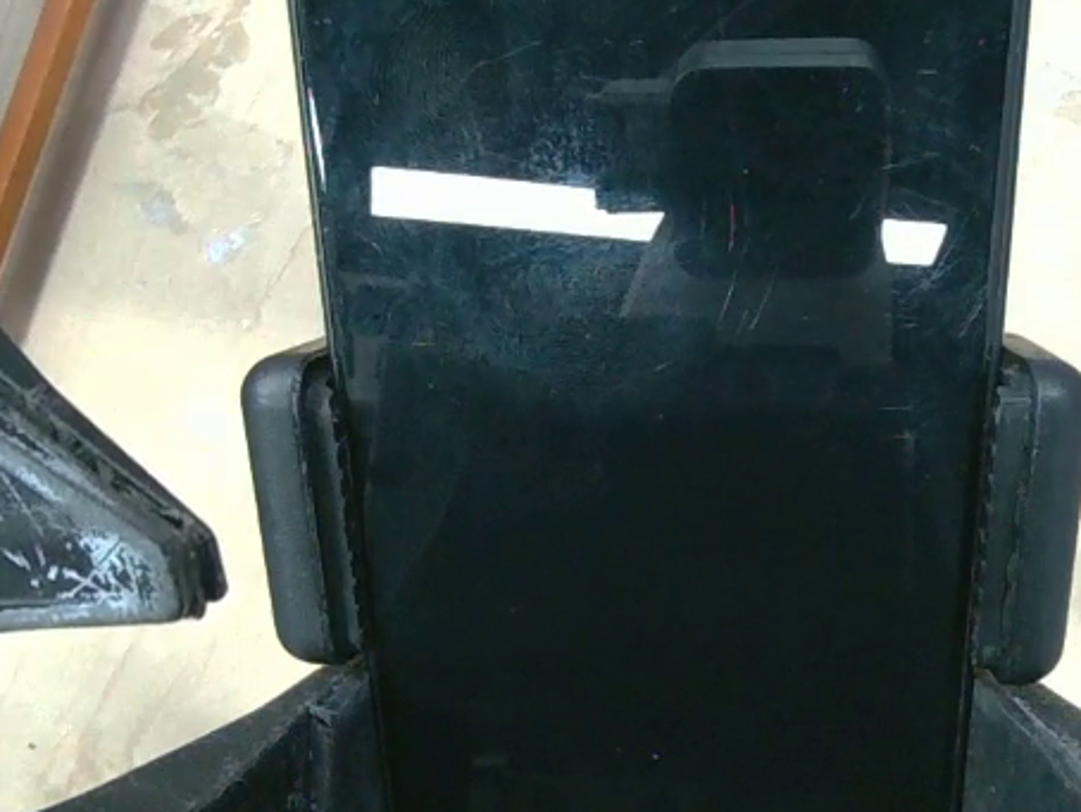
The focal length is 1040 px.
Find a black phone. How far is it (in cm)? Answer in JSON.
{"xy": [632, 420], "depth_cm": 11.2}
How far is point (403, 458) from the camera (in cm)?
11.3
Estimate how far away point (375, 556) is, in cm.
11.7
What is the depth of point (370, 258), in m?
0.107
